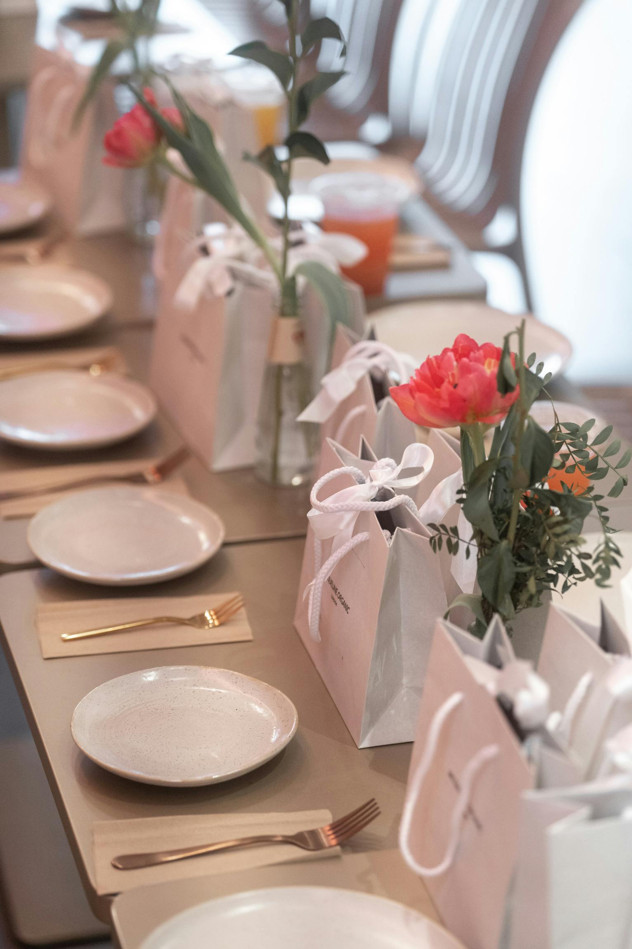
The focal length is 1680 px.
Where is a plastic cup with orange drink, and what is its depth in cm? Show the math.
Position in the image: (362, 219)
Edge pixels: (348, 172), (382, 292)
Apparent span = √((382 − 348)² + (292 − 172)²) = 125 px
Actual span ≈ 14.7 cm
Depth = focal length × actual span / apparent span = 1680 × 14.7 / 125 = 197.6 cm
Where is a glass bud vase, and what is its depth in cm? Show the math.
Position in the image: (283, 411)
Edge pixels: (283, 485), (285, 316)
Apparent span = √((285 − 283)² + (485 − 316)²) = 169 px
Actual span ≈ 16.2 cm
Depth = focal length × actual span / apparent span = 1680 × 16.2 / 169 = 161.0 cm
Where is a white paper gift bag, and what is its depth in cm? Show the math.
Position in the image: (369, 591)
Edge pixels: (366, 452), (377, 742)
Apparent span = √((377 − 366)² + (742 − 452)²) = 290 px
Actual span ≈ 21.3 cm
Depth = focal length × actual span / apparent span = 1680 × 21.3 / 290 = 123.4 cm
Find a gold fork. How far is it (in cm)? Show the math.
Position in the image: (296, 839)
Edge pixels: (113, 865), (379, 814)
Apparent span = √((379 − 113)² + (865 − 814)²) = 271 px
Actual span ≈ 18.3 cm
Depth = focal length × actual span / apparent span = 1680 × 18.3 / 271 = 113.4 cm
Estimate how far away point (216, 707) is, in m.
1.26
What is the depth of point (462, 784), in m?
1.02
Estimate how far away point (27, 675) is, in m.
1.32
